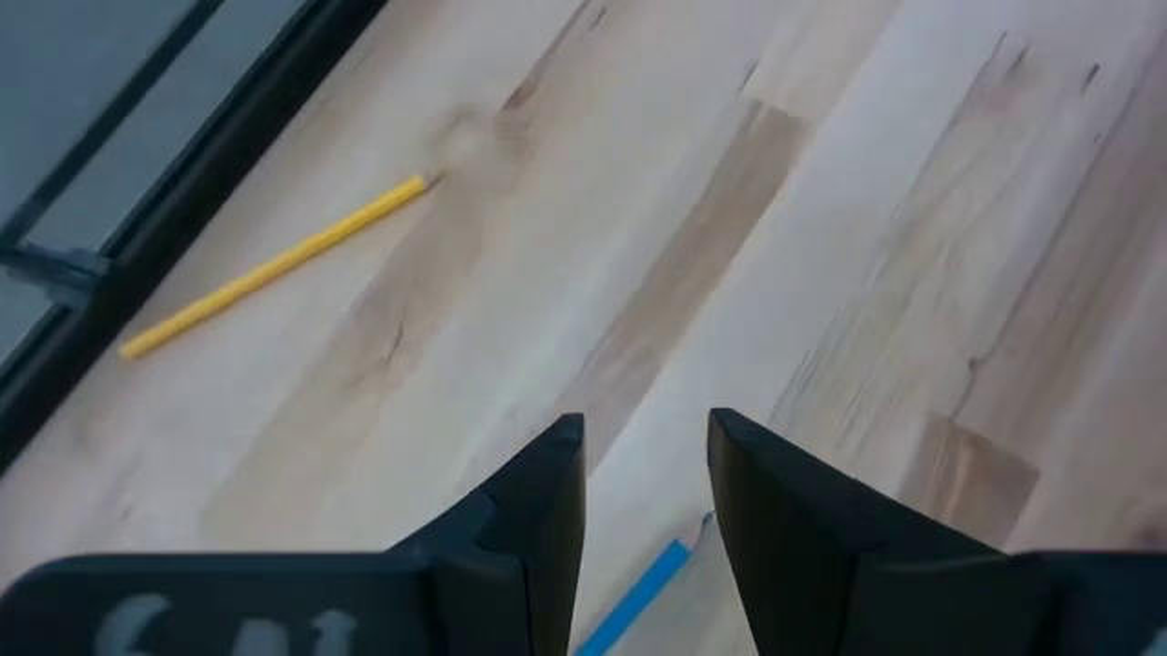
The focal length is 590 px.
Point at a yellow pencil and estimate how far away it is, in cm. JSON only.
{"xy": [221, 299], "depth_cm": 26.8}
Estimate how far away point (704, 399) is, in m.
0.228
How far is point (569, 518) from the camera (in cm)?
8.2
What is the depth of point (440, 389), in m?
0.245
